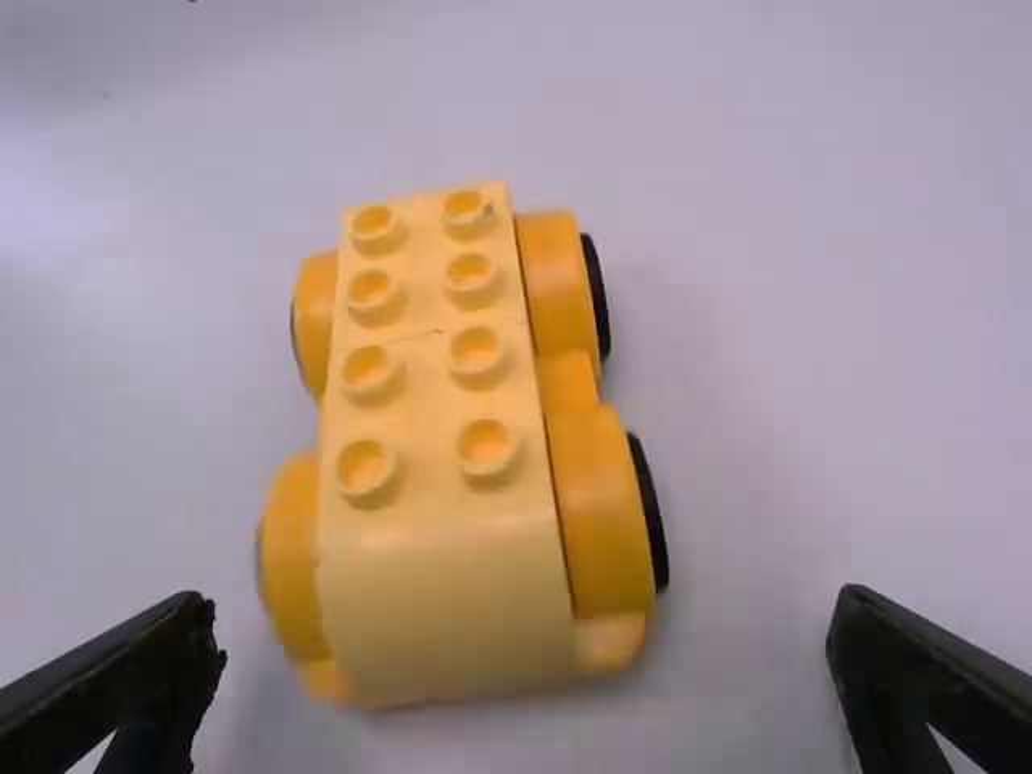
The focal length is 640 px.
Scanning the picture right to left like Arabic text, which would you reach first, the dark wheel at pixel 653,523 or the light yellow block at pixel 442,571? the dark wheel
If a line-scan sensor read this frame column by column starting from the left edge, which would it capture first, the dark wheel or the light yellow block at pixel 442,571? the light yellow block
